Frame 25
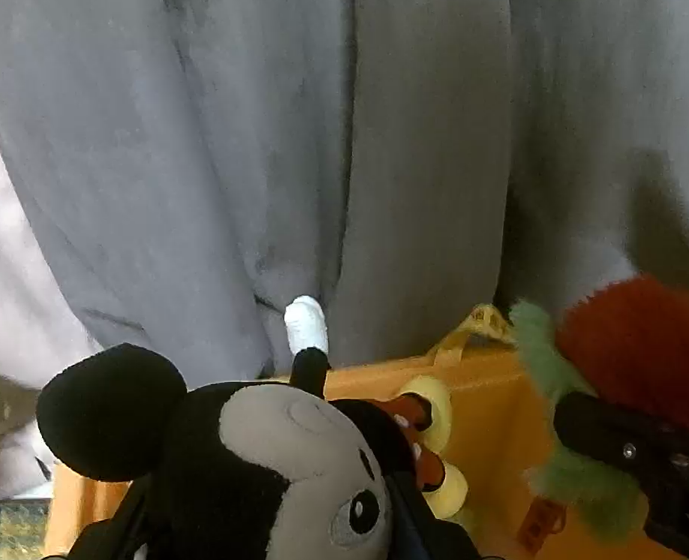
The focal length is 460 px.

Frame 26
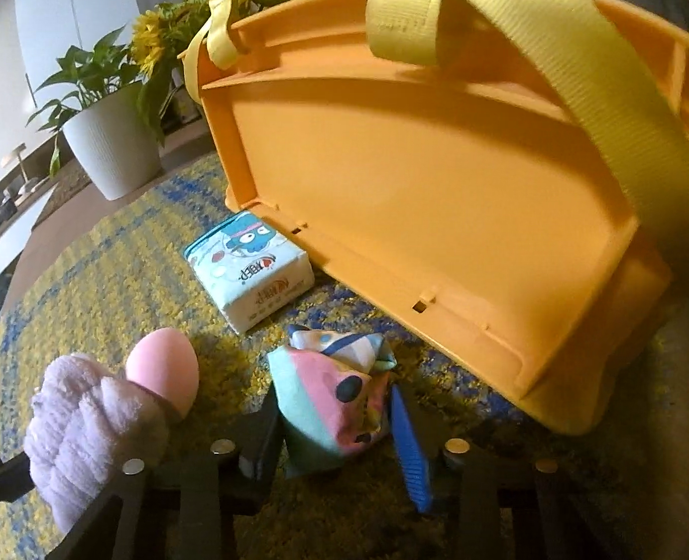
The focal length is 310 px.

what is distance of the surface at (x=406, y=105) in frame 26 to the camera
It's roughly 0.084 m from the lens.
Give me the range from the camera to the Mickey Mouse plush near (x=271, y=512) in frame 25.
Depth: 0.076 m.
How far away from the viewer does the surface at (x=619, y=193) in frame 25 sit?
It's 0.291 m away.
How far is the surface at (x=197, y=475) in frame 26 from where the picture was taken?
I'd estimate 0.058 m.
